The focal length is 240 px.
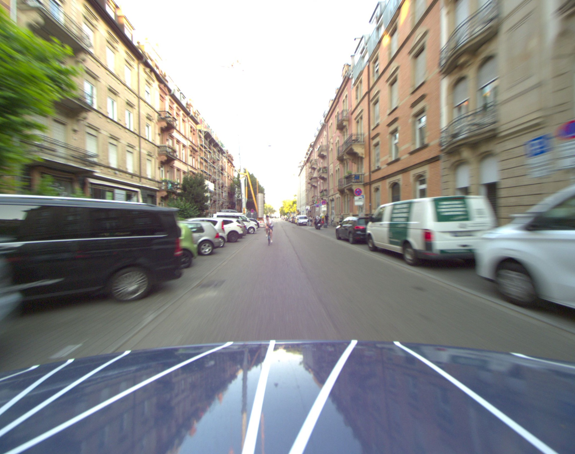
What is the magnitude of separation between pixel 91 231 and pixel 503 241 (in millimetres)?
6929

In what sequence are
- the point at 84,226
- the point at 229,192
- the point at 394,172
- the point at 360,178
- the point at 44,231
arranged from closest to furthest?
the point at 44,231
the point at 84,226
the point at 394,172
the point at 360,178
the point at 229,192

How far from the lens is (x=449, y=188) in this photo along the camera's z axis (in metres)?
11.1

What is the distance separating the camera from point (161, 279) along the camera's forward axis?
4.67 metres

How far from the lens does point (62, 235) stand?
3.70 metres

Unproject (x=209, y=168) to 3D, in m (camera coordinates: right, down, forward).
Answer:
(-14.48, -10.79, 43.26)

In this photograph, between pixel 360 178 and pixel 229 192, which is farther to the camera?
pixel 229 192

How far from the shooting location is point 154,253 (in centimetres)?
457

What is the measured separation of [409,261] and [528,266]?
3.48 metres

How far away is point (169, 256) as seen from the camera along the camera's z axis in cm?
474

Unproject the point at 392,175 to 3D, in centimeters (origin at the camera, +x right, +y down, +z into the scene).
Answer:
(679, -337, 1612)

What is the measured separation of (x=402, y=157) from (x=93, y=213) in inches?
621

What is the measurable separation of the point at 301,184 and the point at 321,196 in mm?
41219

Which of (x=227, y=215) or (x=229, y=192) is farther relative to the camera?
(x=229, y=192)

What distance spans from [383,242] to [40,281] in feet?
29.0

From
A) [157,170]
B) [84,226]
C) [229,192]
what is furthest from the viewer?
[229,192]

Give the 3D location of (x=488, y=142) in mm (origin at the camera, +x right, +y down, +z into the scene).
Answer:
(7155, -3022, 9000)

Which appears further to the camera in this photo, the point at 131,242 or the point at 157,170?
the point at 157,170

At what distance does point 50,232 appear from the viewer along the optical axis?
355 cm

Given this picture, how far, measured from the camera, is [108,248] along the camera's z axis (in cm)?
400

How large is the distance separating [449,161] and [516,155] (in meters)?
3.01

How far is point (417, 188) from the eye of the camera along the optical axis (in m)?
14.0

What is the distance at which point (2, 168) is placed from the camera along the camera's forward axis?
7.11 metres
